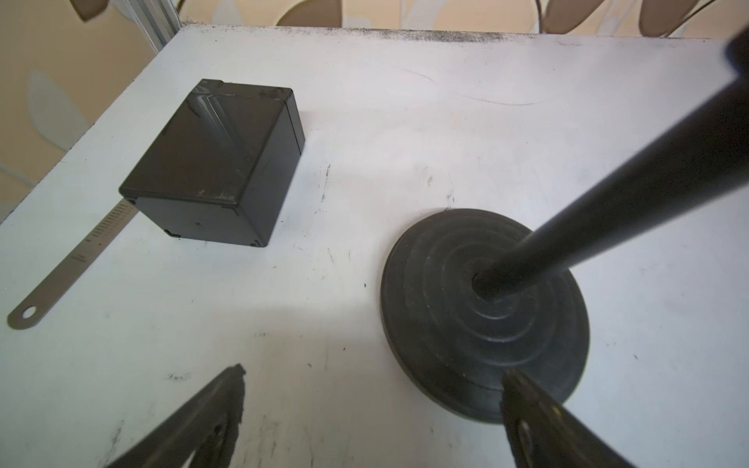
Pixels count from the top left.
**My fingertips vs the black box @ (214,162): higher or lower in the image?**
Lower.

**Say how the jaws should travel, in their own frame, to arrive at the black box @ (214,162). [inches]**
3.7 inches to the left; 2.1 inches up; 3.7 inches forward.

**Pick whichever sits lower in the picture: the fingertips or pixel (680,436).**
Pixel (680,436).

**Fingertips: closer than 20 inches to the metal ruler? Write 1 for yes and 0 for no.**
1

